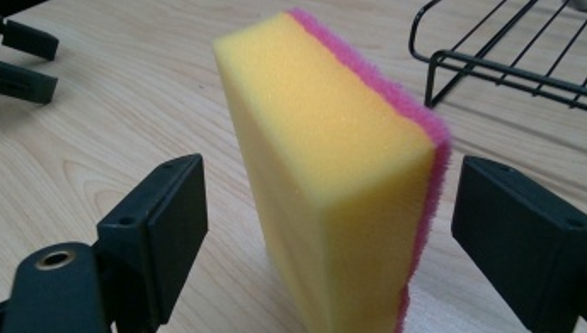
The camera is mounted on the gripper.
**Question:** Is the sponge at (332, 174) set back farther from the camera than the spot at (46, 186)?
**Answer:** No.

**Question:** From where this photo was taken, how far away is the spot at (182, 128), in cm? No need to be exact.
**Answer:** 26 cm.

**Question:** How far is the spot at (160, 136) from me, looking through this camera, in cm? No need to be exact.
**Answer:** 25 cm.

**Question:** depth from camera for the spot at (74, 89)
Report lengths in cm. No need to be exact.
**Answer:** 31 cm.

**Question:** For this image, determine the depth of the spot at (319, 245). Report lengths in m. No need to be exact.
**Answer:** 0.08 m.

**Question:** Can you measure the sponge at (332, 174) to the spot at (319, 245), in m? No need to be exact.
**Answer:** 0.02 m.

